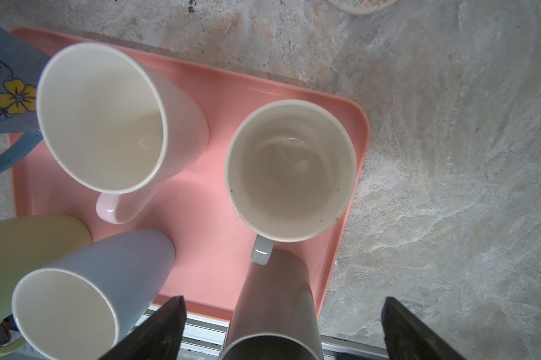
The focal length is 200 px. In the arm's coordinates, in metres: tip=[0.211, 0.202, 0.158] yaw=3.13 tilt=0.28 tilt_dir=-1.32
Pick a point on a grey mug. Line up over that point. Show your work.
Grey mug: at (290, 170)
Going straight down, the gripper lands at: (285, 213)
Offset right in the picture ~ 0.005 m
Offset up in the picture ~ 0.048 m
Picture right, in the arm's axes = (cos(yaw), sin(yaw)) = (cos(3.13), sin(3.13)) = (-1.000, 0.012)
Picture up, in the arm's axes = (-sin(yaw), cos(yaw)) = (-0.012, -1.000)
Move = offset right * picture right + offset up * picture up = 0.005 * (-1.000, 0.012) + 0.048 * (-0.012, -1.000) = (-0.006, -0.048) m
New position = tip + move = (0.211, 0.202) + (-0.006, -0.048) = (0.205, 0.154) m
Distance to move = sqrt((-0.006)**2 + (-0.048)**2) = 0.048 m
Lined up already (within 0.02 m)? 0.048 >= 0.02, so no
